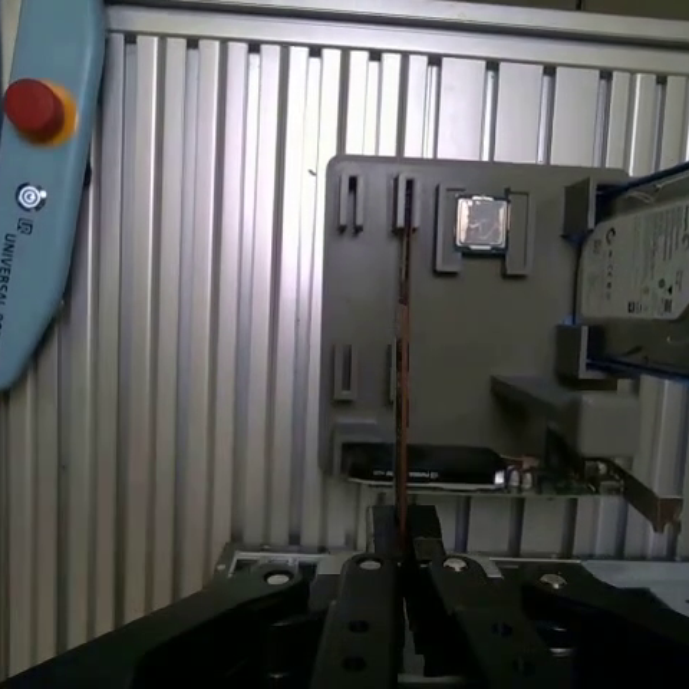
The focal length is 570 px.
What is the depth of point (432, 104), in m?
0.376
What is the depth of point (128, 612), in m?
0.394
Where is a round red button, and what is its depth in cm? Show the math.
Position in the image: (33, 108)
Endpoints: (14, 125), (54, 91)
Size in pixels = √((54 - 14)² + (125 - 91)²) = 52 px
Physical size ≈ 3.0 cm
Depth = focal length × physical size / size in pixels = 570 × 3.0 / 52 = 32.9 cm
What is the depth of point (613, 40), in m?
0.383
